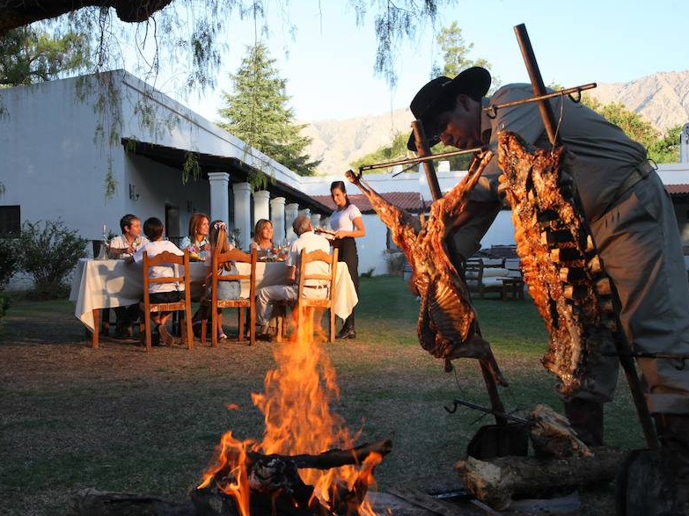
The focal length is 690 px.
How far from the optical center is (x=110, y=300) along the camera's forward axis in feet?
27.1

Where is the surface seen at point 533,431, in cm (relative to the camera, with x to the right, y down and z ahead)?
(75, 68, 275)

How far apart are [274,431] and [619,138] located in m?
1.88

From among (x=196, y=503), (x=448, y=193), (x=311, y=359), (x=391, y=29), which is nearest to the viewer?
(x=196, y=503)

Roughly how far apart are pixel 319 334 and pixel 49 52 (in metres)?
5.07

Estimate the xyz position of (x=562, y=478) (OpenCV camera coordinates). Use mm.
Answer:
(882, 893, 2817)

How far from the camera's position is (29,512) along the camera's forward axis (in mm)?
2968

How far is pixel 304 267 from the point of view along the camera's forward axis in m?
8.39

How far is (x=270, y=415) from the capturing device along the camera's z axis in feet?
13.8

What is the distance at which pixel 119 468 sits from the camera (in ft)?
11.8

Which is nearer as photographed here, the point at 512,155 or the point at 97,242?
the point at 512,155

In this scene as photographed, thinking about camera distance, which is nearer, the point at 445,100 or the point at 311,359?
the point at 445,100

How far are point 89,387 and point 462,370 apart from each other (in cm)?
336

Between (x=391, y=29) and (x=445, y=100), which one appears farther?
(x=391, y=29)

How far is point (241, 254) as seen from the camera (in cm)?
830

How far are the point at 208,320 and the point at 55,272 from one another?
9.70m

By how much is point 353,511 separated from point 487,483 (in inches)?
24.3

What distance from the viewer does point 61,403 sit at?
17.5 ft

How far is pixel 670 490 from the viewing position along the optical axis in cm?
229

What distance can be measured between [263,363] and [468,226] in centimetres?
468

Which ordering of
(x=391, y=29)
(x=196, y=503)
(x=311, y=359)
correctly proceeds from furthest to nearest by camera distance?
(x=311, y=359)
(x=391, y=29)
(x=196, y=503)

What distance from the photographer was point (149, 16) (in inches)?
255

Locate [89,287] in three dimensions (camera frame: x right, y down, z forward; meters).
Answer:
(-2.96, 0.35, 8.02)
